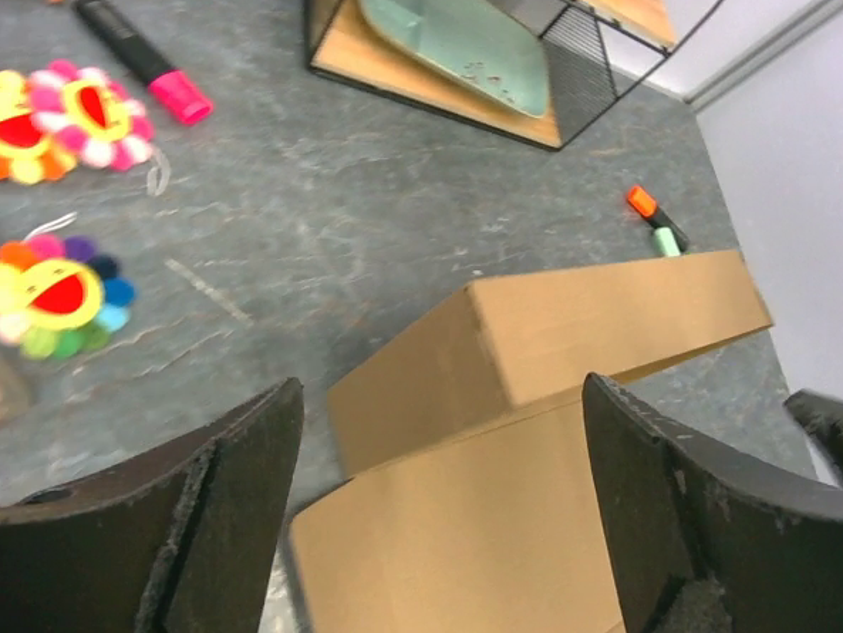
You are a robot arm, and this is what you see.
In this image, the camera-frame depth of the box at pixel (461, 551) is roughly 39.9 centimetres.
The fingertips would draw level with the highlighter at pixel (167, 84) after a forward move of 29.0 centimetres.
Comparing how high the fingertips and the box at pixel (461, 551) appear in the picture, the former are higher.
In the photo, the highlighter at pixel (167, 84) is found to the left of the gripper.
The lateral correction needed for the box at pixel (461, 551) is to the right.
